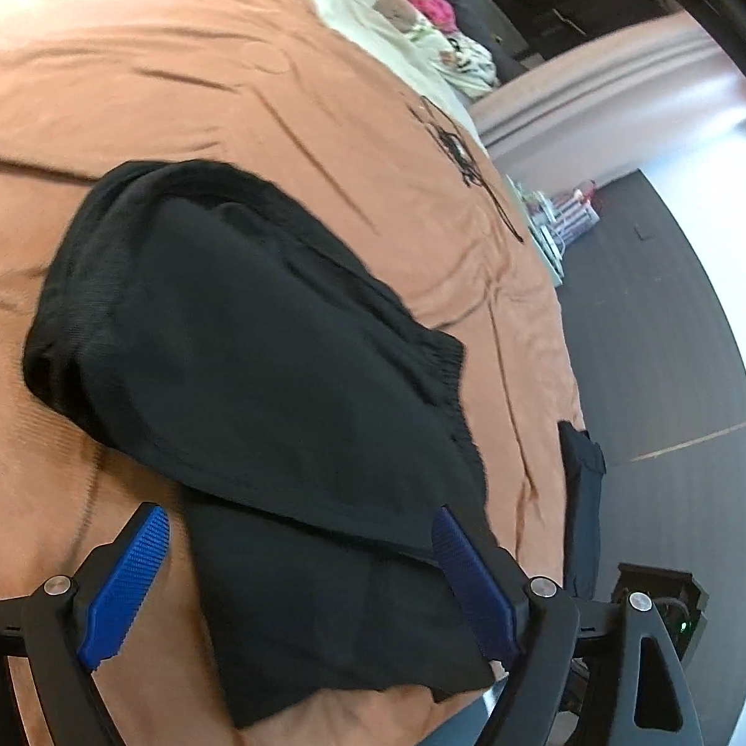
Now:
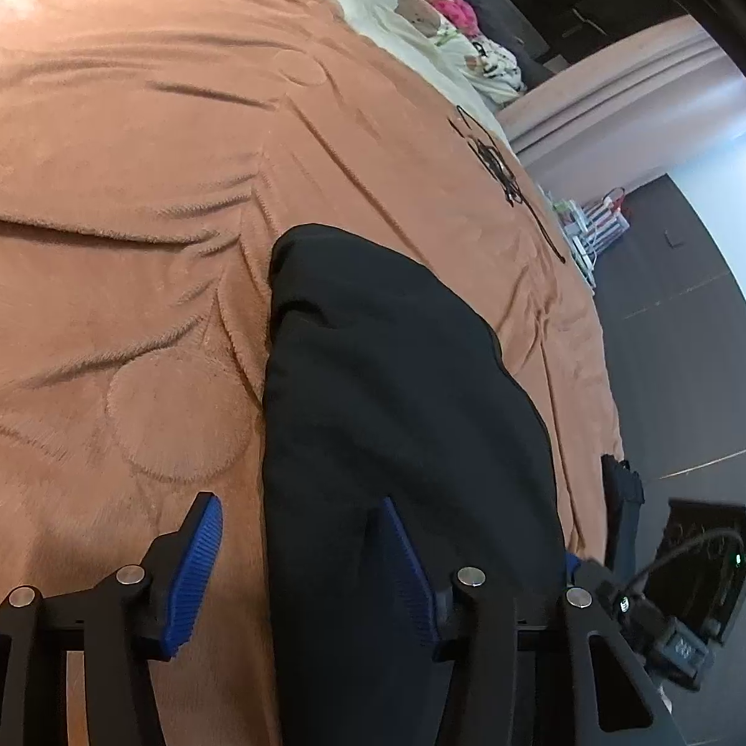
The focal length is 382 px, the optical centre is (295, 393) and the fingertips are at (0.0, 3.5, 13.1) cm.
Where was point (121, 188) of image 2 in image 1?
[108, 146]
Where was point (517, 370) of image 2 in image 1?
[454, 319]
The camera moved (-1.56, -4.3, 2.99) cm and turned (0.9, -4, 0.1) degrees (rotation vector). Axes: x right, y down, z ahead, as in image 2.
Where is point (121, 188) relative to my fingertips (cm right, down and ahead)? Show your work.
Same point in image 1: (108, 146)
Lens distortion: too large to triangulate
Depth by eye ≈ 13.6 cm
Right of the camera ≈ -7.6 cm
Down from the camera ≈ -9.0 cm
Offset = (right, down, depth) − fingertips = (-7.6, -9.0, 13.6) − (0.0, 3.5, 13.1) = (-7.6, -12.5, 0.5) cm
Is that point where the fingertips would close? no
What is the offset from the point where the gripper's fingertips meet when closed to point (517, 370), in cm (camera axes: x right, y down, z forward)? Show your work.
Same point in image 1: (454, 319)
Lens distortion: too large to triangulate
Depth by eye ≈ 29.7 cm
Right of the camera ≈ 19.8 cm
Down from the camera ≈ -2.1 cm
Offset = (right, down, depth) − fingertips = (19.8, -2.1, 29.7) − (0.0, 3.5, 13.1) = (19.8, -5.6, 16.6) cm
Is that point where the fingertips would close? no
